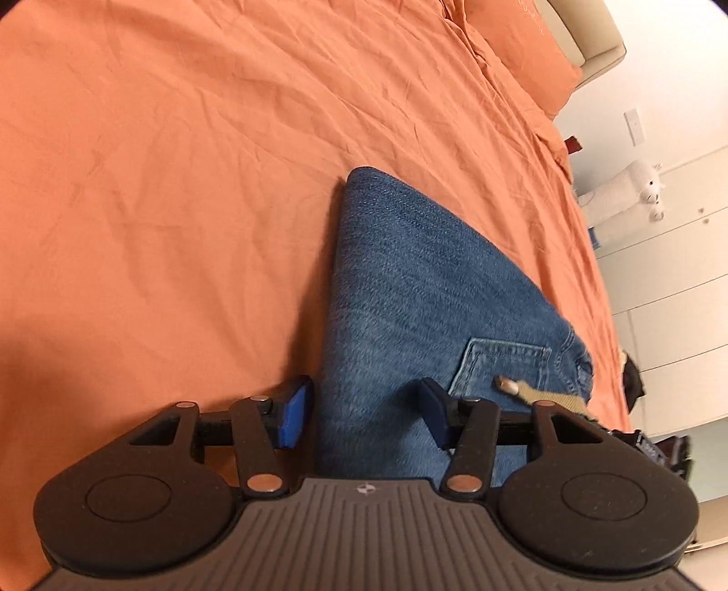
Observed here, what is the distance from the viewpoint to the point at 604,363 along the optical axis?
0.526 meters

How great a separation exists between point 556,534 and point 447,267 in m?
0.147

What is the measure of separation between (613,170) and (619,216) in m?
0.417

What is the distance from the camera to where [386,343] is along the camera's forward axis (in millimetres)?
139

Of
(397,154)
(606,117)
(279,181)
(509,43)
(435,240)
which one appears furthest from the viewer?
(606,117)

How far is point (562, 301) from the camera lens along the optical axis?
391mm

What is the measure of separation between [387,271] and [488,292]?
2.93 inches

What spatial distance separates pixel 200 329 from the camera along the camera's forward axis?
0.108m

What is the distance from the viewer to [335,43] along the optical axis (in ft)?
0.730

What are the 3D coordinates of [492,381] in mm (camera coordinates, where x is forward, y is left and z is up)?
(185, -74, -45)

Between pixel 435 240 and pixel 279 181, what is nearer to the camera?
pixel 279 181

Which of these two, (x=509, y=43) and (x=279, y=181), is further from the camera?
(x=509, y=43)

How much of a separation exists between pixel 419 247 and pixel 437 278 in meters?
0.018

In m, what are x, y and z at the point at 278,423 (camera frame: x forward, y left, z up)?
(0.091, 0.025, -0.034)

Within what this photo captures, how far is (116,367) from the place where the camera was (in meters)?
0.083

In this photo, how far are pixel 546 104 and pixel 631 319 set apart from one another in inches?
60.68

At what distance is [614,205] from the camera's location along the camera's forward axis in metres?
1.376

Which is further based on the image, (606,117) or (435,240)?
(606,117)

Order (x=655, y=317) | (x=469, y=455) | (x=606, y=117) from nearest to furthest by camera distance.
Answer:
1. (x=469, y=455)
2. (x=606, y=117)
3. (x=655, y=317)

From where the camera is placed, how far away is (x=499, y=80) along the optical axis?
1.997 feet

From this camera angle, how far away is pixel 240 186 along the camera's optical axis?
13.3cm

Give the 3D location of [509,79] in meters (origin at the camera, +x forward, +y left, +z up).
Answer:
(0.717, -0.392, 0.614)
